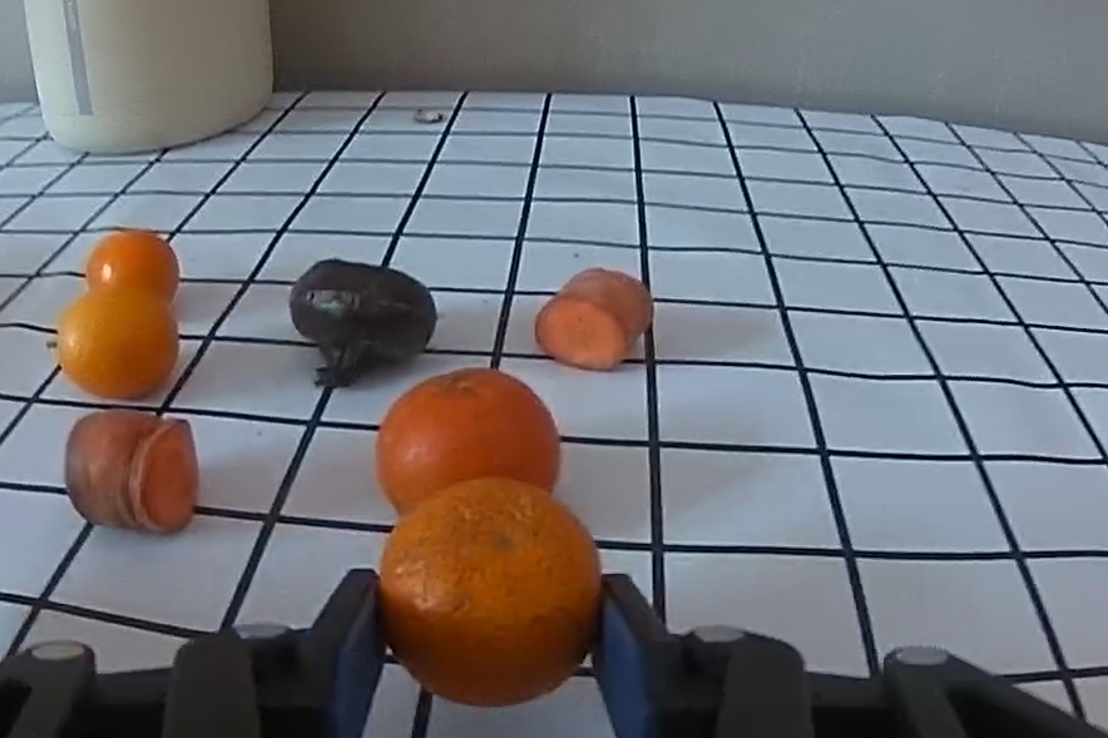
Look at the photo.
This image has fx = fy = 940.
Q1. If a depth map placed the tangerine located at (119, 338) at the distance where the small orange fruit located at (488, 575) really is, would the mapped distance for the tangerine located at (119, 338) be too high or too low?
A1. Too low

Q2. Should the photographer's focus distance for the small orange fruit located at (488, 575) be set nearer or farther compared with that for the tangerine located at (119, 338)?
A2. Nearer

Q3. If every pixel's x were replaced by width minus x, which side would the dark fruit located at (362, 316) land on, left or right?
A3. Right

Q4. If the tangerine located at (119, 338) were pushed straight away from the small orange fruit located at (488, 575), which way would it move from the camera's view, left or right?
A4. Left

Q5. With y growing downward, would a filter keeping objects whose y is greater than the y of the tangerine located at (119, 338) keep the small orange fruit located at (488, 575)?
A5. Yes

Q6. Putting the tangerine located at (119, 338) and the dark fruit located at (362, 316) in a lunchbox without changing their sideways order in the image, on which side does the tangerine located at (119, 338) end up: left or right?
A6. Left

